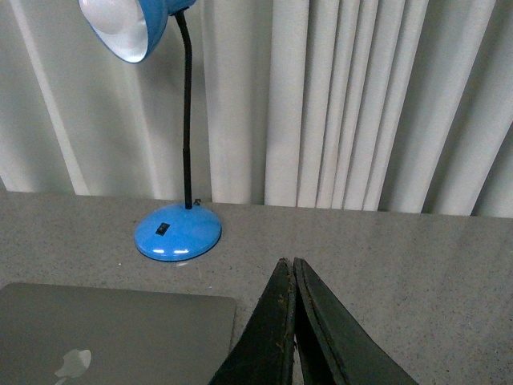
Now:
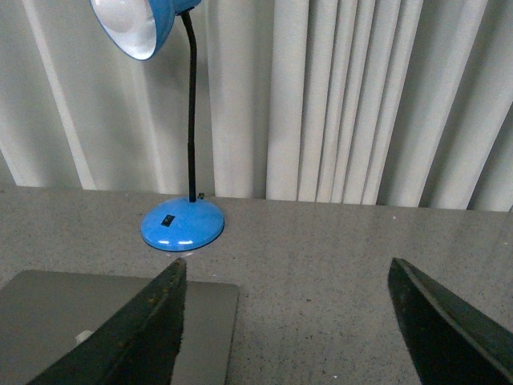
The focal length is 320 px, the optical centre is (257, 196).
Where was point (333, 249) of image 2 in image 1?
[333, 259]
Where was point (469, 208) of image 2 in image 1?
[473, 215]
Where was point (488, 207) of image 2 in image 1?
[493, 213]
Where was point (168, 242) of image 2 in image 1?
[163, 251]
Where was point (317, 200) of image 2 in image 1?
[316, 206]
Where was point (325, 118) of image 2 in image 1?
[325, 122]
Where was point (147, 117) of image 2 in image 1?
[141, 121]
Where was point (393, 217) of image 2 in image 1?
[396, 224]
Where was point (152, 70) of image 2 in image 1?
[146, 72]
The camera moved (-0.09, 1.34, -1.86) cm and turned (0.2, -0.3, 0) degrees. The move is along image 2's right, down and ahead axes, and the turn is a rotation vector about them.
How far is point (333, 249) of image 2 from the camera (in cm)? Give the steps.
In image 1: (333, 259)
Lens distortion: small
Corrected for the turn = (333, 259) rotated by (-0.2, 0.3, 0) degrees = (335, 260)
Disparity in y = 260 - 249 = 11 px
Pixels from centre = 260 - 196 = 64 px
Depth = (focal length · move down - pixels from centre · move ahead) / disparity = (320 · 1.34 - 64 · (-1.86)) / 11 = (428.8 - (-119.04)) / 11 = 547.84 / 11 = 49.8 cm
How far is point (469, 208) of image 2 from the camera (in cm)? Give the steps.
In image 1: (473, 215)
Lens distortion: small
Corrected for the turn = (473, 215) rotated by (-0.2, 0.3, 0) degrees = (475, 216)
Disparity in y = 216 - 208 = 8 px, too small to triangulate
Depth ≈ 63.2 cm
